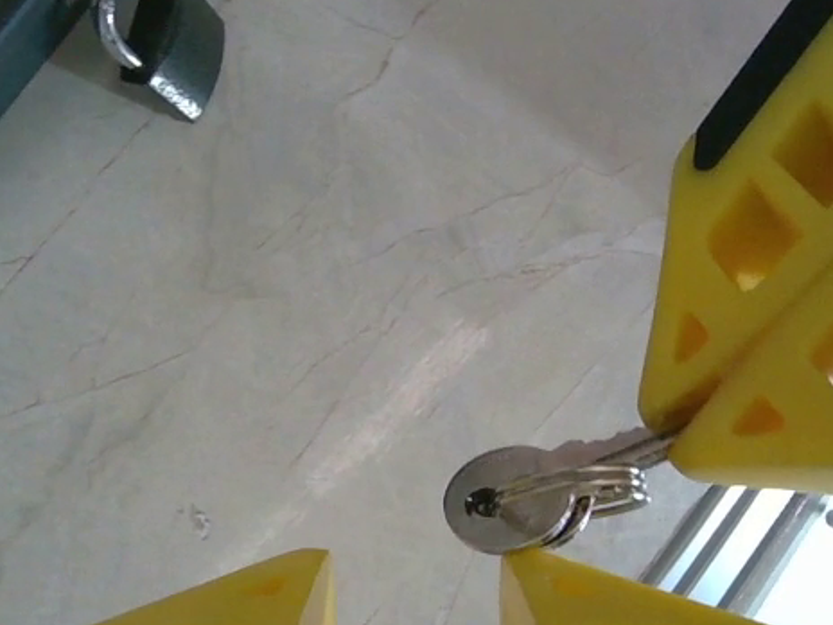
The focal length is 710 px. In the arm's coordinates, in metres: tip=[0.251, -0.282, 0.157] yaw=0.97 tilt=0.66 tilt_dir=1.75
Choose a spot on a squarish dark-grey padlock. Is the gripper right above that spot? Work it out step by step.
Squarish dark-grey padlock: at (169, 35)
Going straight down, the gripper lands at: (199, 434)
Error right in the picture ~ -0.012 m
Error up in the picture ~ 0.107 m
Picture right, in the arm's axes = (cos(yaw), sin(yaw)) = (cos(0.97), sin(0.97)) = (0.565, 0.825)
Picture up, in the arm's axes = (-sin(yaw), cos(yaw)) = (-0.825, 0.565)
Move = error right * picture right + error up * picture up = -0.012 * (0.565, 0.825) + 0.107 * (-0.825, 0.565) = (-0.095, 0.051) m
Target = tip + move = (0.251, -0.282) + (-0.095, 0.051) = (0.156, -0.231) m
Distance to move = sqrt((-0.095)**2 + 0.051**2) = 0.108 m
Lined up (within 0.02 m)? 0.108 >= 0.02, so no
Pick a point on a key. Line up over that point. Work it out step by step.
Key: at (528, 494)
Going straight down, the gripper lands at: (199, 434)
Error right in the picture ~ 0.012 m
Error up in the picture ~ 0.013 m (measured in the arm's xy plane; from this camera angle, the point appears below the landing spot)
Picture right, in the arm's axes = (cos(yaw), sin(yaw)) = (cos(0.97), sin(0.97)) = (0.565, 0.825)
Picture up, in the arm's axes = (-sin(yaw), cos(yaw)) = (-0.825, 0.565)
Move = error right * picture right + error up * picture up = 0.012 * (0.565, 0.825) + 0.013 * (-0.825, 0.565) = (-0.004, 0.017) m
Target = tip + move = (0.251, -0.282) + (-0.004, 0.017) = (0.247, -0.265) m
Distance to move = sqrt((-0.004)**2 + 0.017**2) = 0.017 m
Lined up before the move (within 0.02 m)? 0.017 < 0.02, so yes
